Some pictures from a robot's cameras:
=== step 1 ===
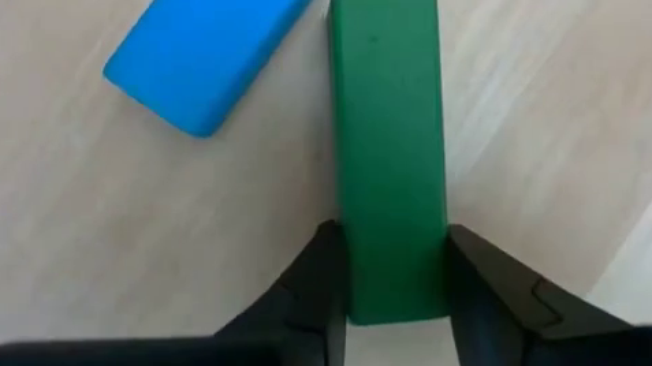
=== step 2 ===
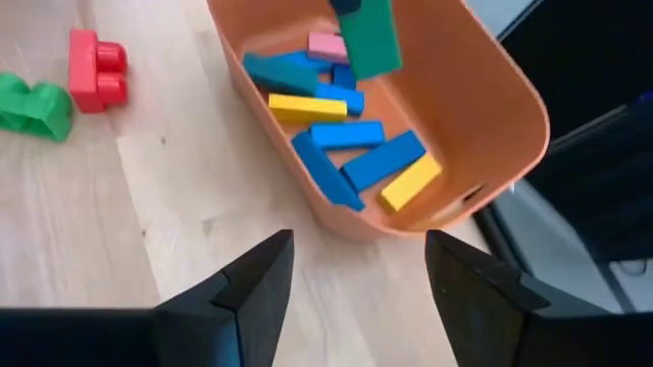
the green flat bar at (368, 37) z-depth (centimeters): 18.4
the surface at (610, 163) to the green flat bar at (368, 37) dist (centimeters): 127.8
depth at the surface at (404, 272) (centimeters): 31.0
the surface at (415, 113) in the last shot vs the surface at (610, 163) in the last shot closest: surface at (415, 113) in the last shot
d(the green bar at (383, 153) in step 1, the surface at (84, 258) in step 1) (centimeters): 7.2
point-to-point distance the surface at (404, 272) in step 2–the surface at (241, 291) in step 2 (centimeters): 26.7
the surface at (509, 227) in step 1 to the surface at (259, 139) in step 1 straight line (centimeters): 6.5
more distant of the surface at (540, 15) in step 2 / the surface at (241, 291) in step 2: surface at (540, 15) in step 2
